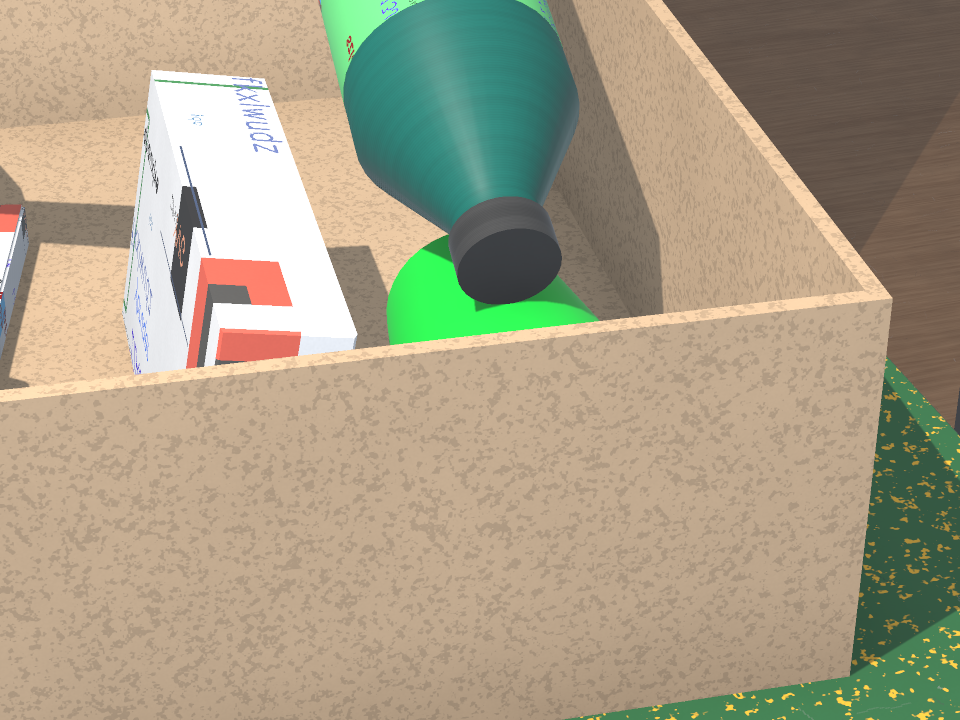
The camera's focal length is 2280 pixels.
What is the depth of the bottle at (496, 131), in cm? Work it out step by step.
Real span: about 6.6 cm
Edges: (361, 165), (578, 111)
Apparent span = sqrt((578 - 361)^2 + (165 - 111)^2) = 224 px
Depth = focal length * real span / apparent span = 2280 * 6.6 / 224 = 67.2 cm
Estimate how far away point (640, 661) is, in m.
0.607
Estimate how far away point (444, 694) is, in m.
0.598
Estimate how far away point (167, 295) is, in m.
0.682
